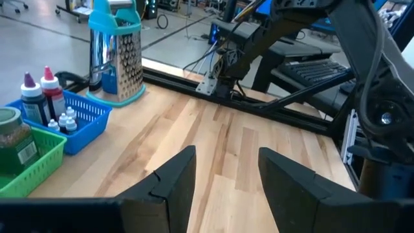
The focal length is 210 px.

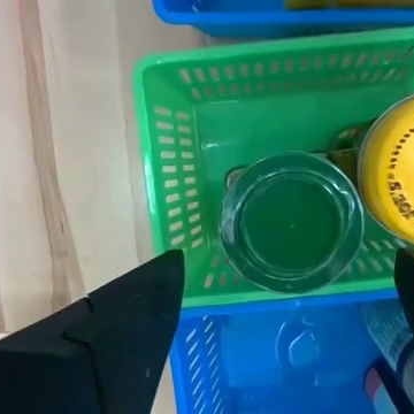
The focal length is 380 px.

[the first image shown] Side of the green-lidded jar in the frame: left.
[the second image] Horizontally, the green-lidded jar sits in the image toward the right.
